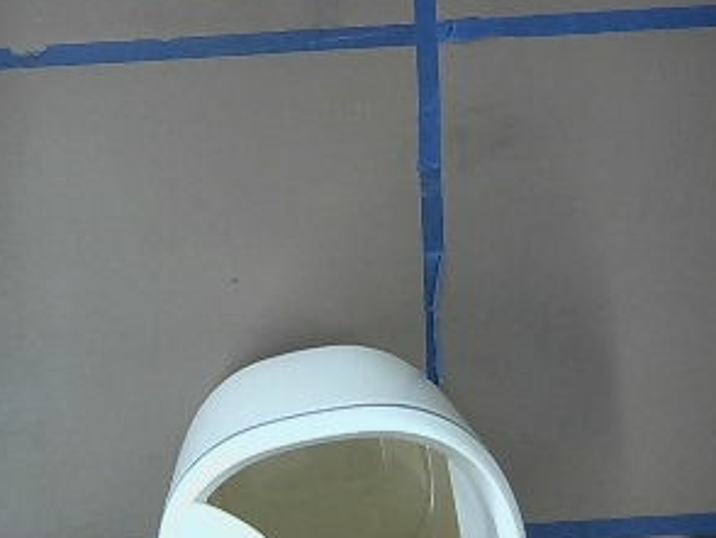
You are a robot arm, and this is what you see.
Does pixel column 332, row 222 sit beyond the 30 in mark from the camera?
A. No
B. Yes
A.
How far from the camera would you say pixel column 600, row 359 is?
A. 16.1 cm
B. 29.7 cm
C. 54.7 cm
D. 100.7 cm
C.
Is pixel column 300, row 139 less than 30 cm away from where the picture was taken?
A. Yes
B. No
B.
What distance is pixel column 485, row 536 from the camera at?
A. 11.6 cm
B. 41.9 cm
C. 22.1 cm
B.
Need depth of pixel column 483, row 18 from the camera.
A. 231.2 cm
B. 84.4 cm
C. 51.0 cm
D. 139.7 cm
C.
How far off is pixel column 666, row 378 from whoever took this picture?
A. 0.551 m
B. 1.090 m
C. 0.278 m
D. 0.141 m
A.
